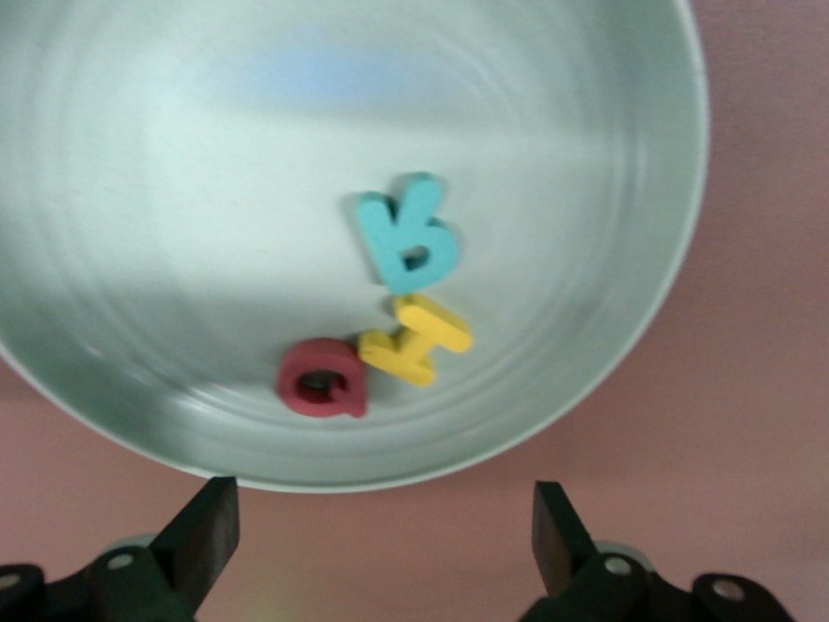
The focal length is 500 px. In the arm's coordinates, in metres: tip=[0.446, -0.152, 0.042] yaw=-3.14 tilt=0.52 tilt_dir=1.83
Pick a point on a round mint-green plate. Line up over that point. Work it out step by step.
Round mint-green plate: at (191, 143)
Spot straight below the gripper: (377, 419)
Offset right in the image ~ -0.043 m
Offset up in the image ~ 0.108 m
Image right, in the arm's axes = (cos(yaw), sin(yaw)) = (cos(-3.14), sin(-3.14)) = (-1.000, -0.002)
Image up, in the arm's axes = (-sin(yaw), cos(yaw)) = (0.002, -1.000)
Move = offset right * image right + offset up * image up = -0.043 * (-1.000, -0.002) + 0.108 * (0.002, -1.000) = (0.043, -0.108) m
Target = tip + move = (0.446, -0.152) + (0.043, -0.108) = (0.489, -0.260) m
Length of the move = sqrt(0.043**2 + (-0.108)**2) = 0.116 m
Lined up already (within 0.02 m)? 0.116 >= 0.02, so no
